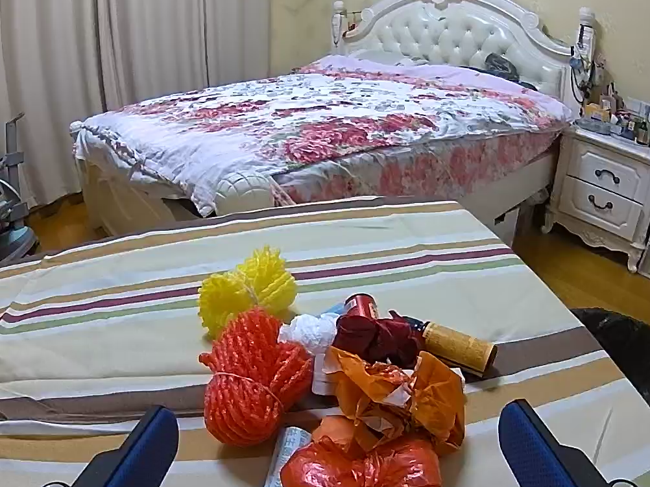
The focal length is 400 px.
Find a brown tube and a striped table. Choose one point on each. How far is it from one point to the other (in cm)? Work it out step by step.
Brown tube: at (458, 346), depth: about 25.0 cm
Striped table: at (27, 330), depth: about 29.5 cm
Gap across the image: about 37.6 cm
Depth gap = 29.5 - 25.0 = 4.5 cm
Distance = sqrt(gap across the image^2 + depth gap^2) = sqrt(37.6^2 + 4.5^2) = 37.9 cm
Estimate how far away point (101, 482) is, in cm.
6.9
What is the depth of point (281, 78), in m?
2.08
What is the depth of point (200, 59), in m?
2.46
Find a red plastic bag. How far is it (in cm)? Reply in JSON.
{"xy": [364, 486], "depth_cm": 16.7}
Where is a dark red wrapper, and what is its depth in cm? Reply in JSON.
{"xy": [374, 336], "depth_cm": 23.2}
